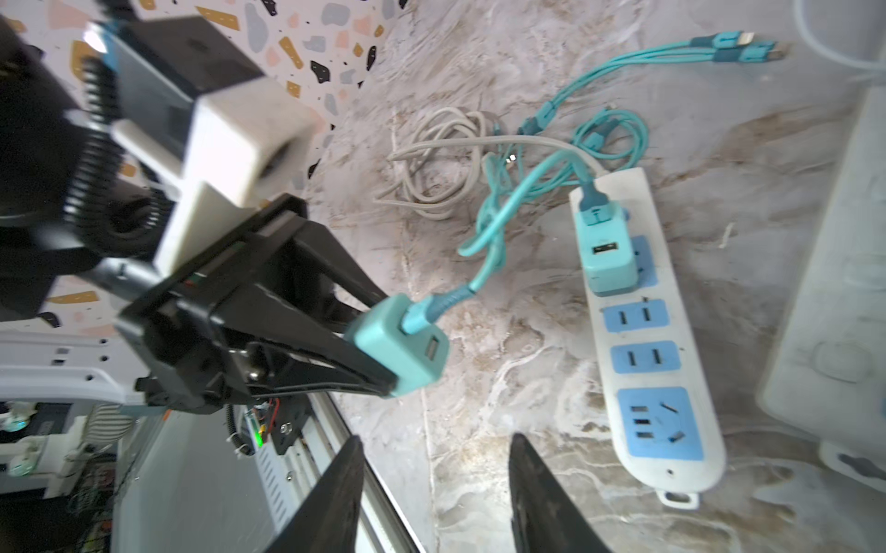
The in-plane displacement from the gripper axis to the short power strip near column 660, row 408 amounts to 12 cm right and 5 cm down.
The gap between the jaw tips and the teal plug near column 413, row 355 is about 5 cm.
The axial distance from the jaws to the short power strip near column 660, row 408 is 6 cm.
